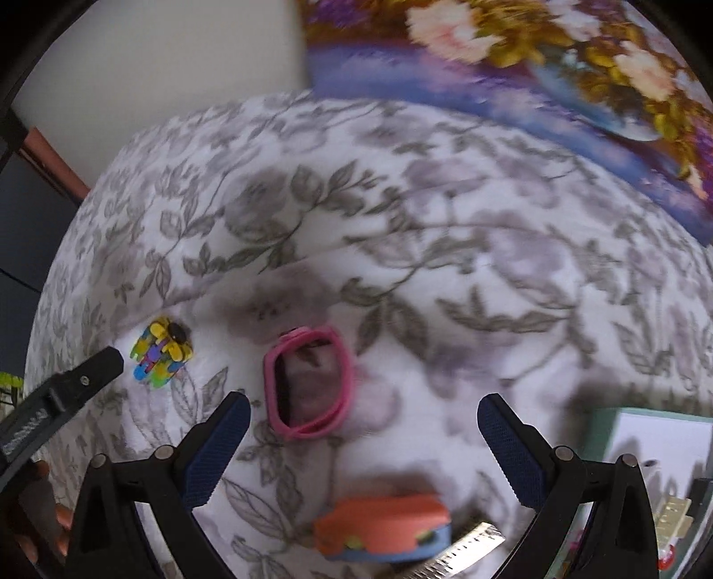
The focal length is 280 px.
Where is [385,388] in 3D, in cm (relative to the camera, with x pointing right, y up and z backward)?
(1.3, -4.2, -14.9)

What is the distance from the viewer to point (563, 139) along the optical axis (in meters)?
0.184

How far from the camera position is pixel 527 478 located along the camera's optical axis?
0.200 feet

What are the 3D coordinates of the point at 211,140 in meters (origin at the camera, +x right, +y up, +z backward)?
(-0.187, 0.216, -0.254)

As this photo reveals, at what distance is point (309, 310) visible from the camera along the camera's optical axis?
0.169 metres

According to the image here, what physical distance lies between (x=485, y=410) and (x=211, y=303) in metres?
0.173

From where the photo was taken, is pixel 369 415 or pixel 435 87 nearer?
pixel 369 415

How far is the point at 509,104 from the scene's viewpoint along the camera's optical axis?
0.184 meters

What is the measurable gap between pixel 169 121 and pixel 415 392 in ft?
1.910

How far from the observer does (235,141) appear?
24.2 cm

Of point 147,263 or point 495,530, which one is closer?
point 495,530

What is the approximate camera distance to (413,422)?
141 millimetres

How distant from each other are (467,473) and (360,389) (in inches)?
3.19

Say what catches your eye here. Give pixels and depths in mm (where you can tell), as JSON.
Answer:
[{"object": "metal ruler", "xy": [464, 552]}, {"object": "pink band", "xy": [308, 383]}, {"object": "block toy", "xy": [161, 352], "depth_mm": 142}]

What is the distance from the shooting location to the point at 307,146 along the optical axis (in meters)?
0.219

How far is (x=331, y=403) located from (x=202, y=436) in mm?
87

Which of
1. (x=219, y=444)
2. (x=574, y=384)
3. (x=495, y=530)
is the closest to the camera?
(x=219, y=444)

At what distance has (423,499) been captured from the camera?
118 mm
